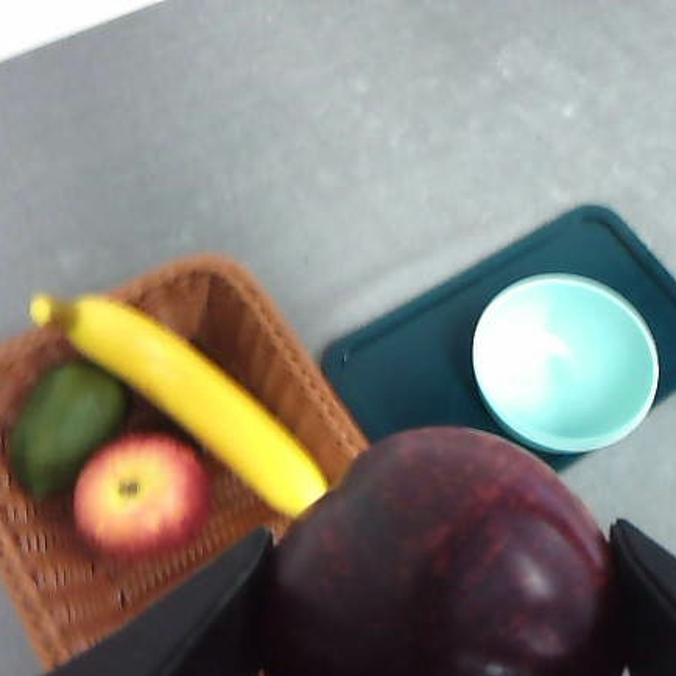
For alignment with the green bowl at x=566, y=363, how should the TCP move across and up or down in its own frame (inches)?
right 3 in / down 4 in
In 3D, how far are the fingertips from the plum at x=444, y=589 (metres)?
0.03 m
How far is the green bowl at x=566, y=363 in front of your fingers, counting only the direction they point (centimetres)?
37 cm
